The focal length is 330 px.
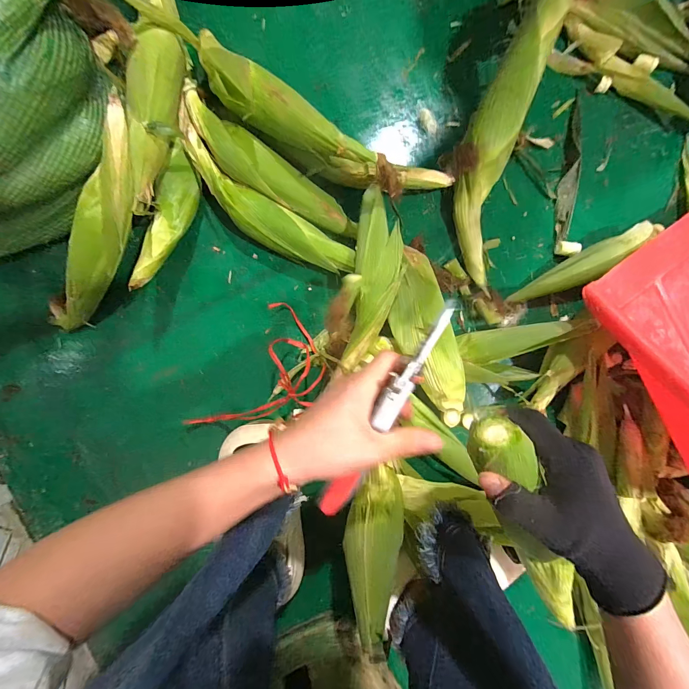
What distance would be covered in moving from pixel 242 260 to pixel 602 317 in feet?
1.676

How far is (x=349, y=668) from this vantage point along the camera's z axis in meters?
0.387

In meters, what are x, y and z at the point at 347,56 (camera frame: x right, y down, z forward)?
(0.005, -0.483, 0.551)

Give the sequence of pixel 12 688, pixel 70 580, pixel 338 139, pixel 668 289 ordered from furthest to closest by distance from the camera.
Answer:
pixel 668 289, pixel 338 139, pixel 70 580, pixel 12 688

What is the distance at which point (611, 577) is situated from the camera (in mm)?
220

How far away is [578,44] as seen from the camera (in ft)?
1.767

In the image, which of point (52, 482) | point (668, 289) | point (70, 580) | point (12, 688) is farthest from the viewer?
point (52, 482)

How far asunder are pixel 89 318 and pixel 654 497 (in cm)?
86.7

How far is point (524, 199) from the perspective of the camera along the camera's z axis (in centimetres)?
53.4

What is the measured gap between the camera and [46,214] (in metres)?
0.470

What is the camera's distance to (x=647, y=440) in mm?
476

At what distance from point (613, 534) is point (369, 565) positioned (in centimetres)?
21.7

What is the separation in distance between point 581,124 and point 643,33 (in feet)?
0.554

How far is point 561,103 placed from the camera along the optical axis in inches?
21.15

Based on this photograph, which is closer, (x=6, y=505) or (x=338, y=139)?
(x=338, y=139)

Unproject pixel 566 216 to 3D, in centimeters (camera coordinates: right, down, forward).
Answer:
(35.4, -20.5, 52.6)

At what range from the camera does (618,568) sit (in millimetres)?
222

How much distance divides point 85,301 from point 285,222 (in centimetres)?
32.6

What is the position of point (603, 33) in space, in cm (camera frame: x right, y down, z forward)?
(40.6, -48.8, 51.6)

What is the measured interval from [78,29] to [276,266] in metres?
0.378

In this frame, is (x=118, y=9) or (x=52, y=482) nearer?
(x=118, y=9)

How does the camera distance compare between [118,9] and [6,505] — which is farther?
[6,505]

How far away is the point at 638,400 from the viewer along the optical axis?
0.492 m
